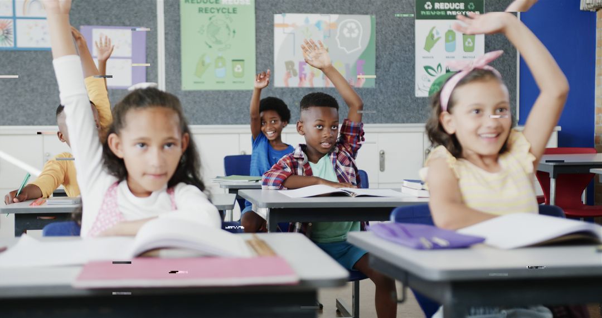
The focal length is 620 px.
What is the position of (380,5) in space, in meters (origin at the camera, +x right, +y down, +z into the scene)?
(0.57, -1.09, 4.45)

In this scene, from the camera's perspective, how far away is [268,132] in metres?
3.25

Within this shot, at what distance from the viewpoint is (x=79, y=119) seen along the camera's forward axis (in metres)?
1.18

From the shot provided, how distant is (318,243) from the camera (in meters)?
2.18

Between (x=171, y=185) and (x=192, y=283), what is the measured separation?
583mm

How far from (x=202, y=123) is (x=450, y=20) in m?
1.93

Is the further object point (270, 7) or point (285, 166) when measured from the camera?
point (270, 7)

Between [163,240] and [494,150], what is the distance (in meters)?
0.78

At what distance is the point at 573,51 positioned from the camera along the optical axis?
437cm

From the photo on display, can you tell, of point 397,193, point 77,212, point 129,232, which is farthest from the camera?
point 397,193

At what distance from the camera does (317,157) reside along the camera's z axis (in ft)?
7.84

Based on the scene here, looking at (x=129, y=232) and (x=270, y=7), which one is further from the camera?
(x=270, y=7)

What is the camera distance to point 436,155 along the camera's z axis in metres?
1.31

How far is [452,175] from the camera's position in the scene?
1.27m

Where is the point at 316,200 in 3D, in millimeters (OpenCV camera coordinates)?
(47, 123, 1847)

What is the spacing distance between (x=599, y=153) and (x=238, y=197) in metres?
2.24

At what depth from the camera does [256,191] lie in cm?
220

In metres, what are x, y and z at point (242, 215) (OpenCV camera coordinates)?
(-0.26, 0.25, 2.76)

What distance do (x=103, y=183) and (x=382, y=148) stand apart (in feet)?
10.6

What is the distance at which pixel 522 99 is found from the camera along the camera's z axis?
460 cm

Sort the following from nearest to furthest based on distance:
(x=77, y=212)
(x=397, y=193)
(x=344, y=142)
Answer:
(x=77, y=212), (x=397, y=193), (x=344, y=142)

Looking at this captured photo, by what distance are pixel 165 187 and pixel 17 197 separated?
1123 mm
